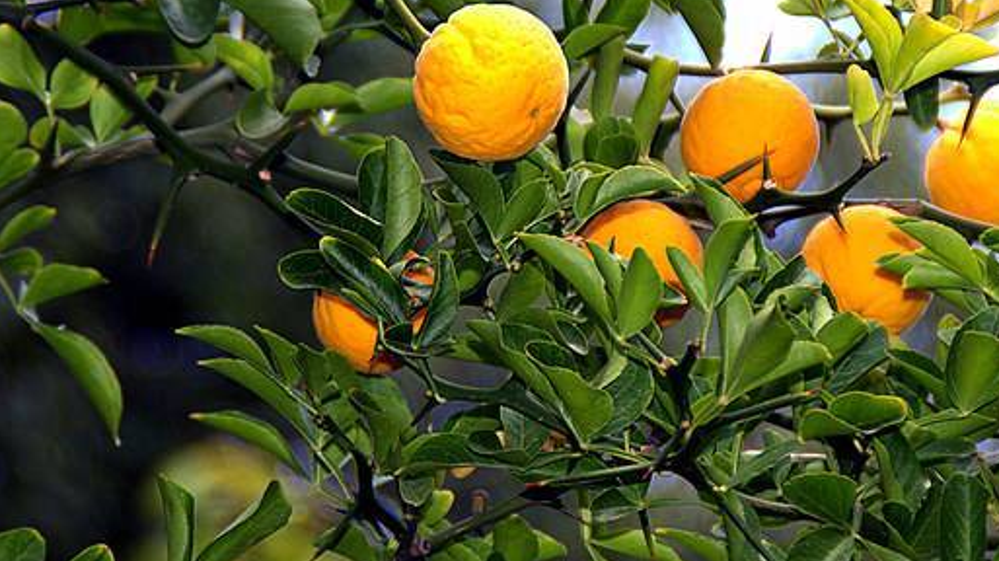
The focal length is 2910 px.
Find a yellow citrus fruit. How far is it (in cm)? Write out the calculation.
Position in the image: (489, 82)
Opposite edges: (448, 147), (532, 16)
Size in pixels = √((532 − 448)² + (147 − 16)²) = 156 px
True size ≈ 4.3 cm
Depth = focal length × true size ÷ size in pixels = 2910 × 4.3 ÷ 156 = 80.2 cm
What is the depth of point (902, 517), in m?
0.79
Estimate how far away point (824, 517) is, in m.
0.79
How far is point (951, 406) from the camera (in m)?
0.79
